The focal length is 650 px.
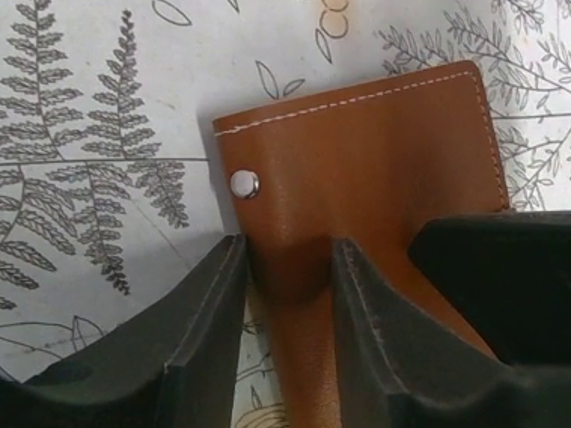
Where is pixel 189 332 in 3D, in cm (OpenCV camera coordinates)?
(-1.3, 1.6, 9.1)

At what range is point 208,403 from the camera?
0.305ft

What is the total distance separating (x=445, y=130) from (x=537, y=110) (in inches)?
2.49

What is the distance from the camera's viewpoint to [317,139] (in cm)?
15.2

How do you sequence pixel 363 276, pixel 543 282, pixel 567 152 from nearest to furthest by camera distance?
1. pixel 363 276
2. pixel 543 282
3. pixel 567 152

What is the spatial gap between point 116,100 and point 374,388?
92 mm

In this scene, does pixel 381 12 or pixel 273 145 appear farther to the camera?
pixel 381 12

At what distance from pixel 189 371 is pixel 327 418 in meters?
0.089

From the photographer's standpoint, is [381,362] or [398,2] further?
[398,2]

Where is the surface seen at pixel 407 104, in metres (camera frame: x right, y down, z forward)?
(0.031, -0.028, 0.163)

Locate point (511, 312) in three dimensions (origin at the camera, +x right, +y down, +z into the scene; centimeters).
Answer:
(5.0, 2.2, 14.4)

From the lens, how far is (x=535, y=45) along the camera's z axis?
8.44 inches

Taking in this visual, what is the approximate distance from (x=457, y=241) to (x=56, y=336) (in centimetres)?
8.9

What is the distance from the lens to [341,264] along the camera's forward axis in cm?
12.5

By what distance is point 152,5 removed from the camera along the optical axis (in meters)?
0.144

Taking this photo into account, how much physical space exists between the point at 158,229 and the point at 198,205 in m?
0.011

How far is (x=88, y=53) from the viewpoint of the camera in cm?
13.6

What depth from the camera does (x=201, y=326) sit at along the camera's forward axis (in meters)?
0.093

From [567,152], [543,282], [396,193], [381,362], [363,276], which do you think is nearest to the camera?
[381,362]

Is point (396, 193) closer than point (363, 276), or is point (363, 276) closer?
point (363, 276)

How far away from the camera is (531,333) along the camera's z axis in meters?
0.142

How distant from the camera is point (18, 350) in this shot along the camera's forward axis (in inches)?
5.06
